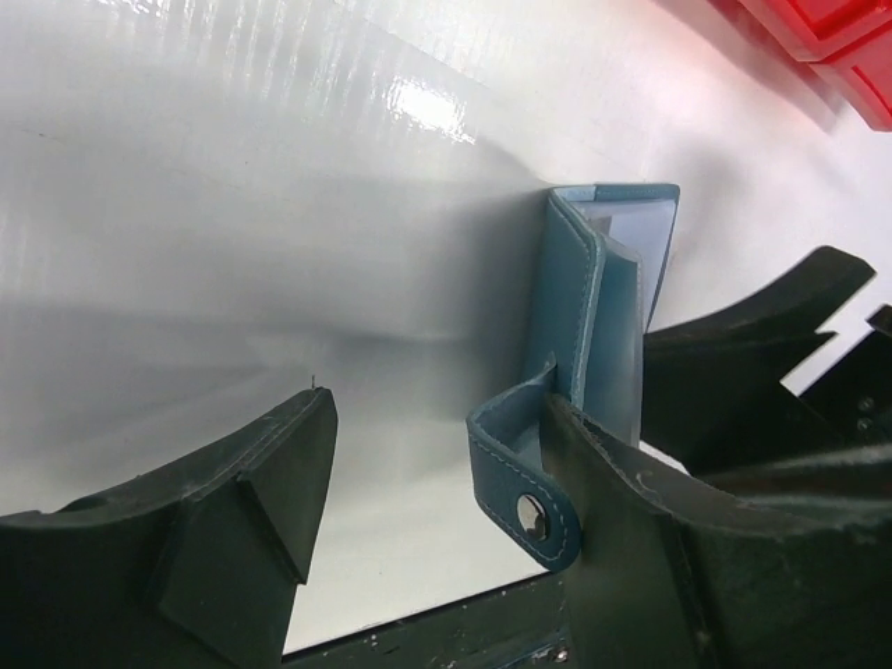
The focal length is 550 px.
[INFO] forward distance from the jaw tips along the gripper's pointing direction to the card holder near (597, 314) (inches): 0.6
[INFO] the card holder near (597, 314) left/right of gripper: right
